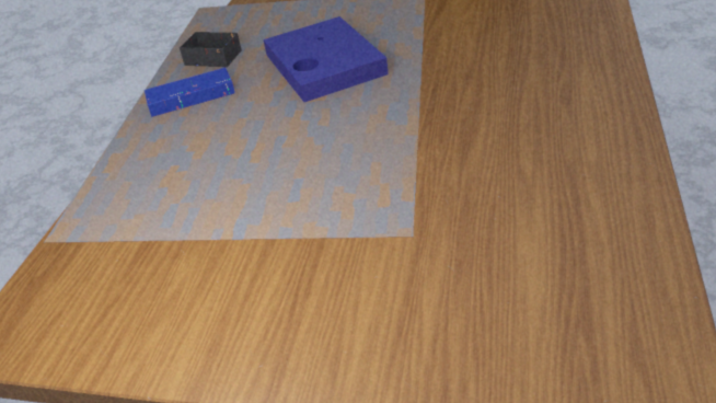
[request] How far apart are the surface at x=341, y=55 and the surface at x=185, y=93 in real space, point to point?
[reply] Around 23 centimetres
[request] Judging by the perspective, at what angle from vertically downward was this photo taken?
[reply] Around 50°
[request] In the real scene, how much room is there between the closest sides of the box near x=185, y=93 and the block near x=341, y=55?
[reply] Around 7 centimetres
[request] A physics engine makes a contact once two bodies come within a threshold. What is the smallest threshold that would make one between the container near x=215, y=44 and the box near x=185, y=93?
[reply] Around 4 centimetres
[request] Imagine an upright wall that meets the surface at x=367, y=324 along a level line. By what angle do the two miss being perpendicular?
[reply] Around 0°
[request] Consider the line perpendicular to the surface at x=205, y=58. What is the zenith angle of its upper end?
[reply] Around 90°
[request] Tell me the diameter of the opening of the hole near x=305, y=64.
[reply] Around 4 centimetres
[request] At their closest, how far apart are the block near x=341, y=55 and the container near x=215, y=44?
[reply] Around 5 centimetres
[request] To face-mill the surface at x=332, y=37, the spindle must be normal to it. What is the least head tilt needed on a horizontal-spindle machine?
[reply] Around 90°
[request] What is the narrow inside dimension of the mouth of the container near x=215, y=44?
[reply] Around 5 centimetres
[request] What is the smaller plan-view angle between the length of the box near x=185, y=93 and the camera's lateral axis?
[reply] Around 20°
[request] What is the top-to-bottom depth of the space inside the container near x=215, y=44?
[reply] Around 3 centimetres
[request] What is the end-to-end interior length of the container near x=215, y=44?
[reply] Around 7 centimetres
